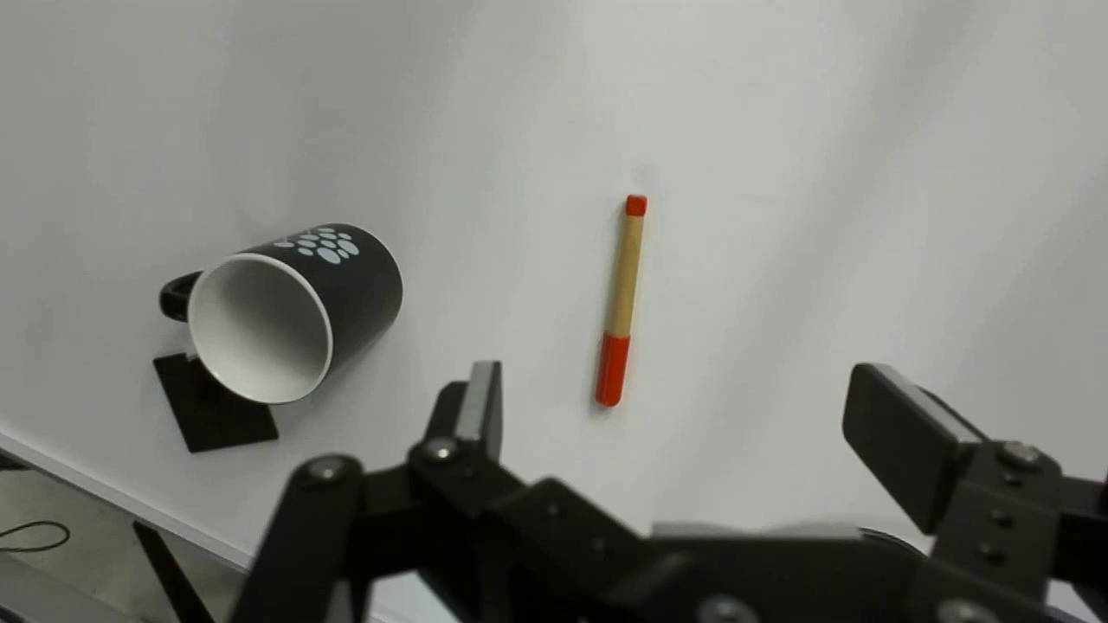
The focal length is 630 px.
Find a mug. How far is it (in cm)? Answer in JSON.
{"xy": [290, 305], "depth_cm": 34.6}
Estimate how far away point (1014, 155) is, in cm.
35.1
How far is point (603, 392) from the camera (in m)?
0.414
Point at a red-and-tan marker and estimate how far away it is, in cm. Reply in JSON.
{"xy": [617, 331], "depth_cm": 40.0}
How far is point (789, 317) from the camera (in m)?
0.394
